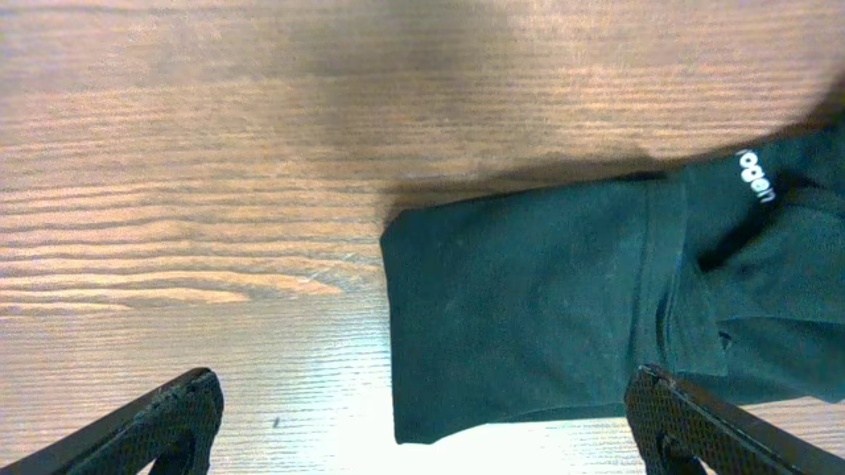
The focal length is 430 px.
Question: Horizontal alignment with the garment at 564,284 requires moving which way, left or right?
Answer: right

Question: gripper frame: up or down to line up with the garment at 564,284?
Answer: down

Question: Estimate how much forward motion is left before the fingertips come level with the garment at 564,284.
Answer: approx. 140 millimetres

